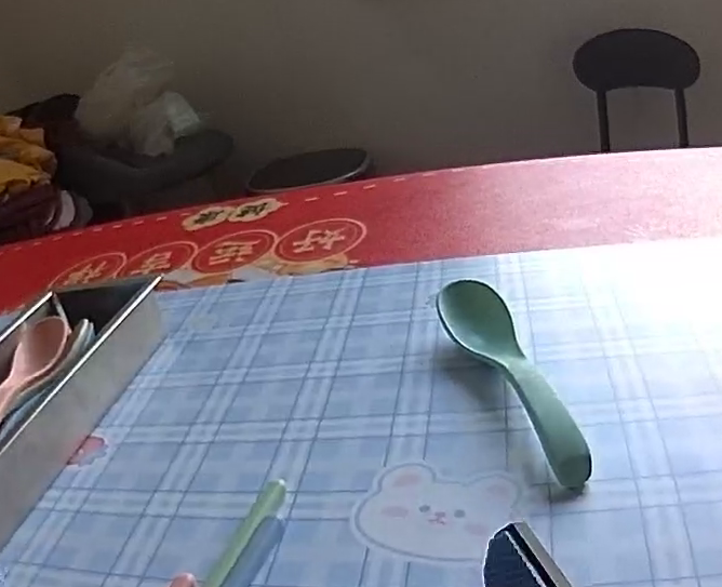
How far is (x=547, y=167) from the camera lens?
22.96 inches

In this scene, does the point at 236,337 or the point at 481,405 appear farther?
the point at 236,337

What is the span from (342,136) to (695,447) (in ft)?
3.816

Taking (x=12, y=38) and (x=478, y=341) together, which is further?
(x=12, y=38)

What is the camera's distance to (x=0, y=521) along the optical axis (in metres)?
0.253

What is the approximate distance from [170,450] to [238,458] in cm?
3.9

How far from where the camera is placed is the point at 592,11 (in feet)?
3.801

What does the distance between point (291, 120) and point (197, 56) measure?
0.236 meters

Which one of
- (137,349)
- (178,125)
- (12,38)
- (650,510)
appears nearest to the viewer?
(650,510)

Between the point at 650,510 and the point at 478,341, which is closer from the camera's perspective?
the point at 650,510

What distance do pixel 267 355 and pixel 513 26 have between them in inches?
41.44

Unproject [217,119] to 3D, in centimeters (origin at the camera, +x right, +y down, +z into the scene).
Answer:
(-28.7, -36.8, 134.5)

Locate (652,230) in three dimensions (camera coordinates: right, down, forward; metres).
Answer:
(0.202, -0.046, 0.429)

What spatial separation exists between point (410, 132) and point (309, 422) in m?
1.080

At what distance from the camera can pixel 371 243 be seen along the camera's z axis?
0.491 m

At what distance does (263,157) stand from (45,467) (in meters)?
1.144

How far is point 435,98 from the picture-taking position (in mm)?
1277

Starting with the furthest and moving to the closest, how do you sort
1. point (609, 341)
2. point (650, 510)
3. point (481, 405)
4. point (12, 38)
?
point (12, 38) > point (609, 341) > point (481, 405) > point (650, 510)

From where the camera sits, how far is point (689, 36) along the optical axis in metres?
1.143

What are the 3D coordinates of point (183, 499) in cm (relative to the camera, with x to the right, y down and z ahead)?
(-7.5, 8.9, 27.1)

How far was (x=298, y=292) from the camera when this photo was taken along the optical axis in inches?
17.21

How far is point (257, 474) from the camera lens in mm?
279

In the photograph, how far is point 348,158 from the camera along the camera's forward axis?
126.2 cm
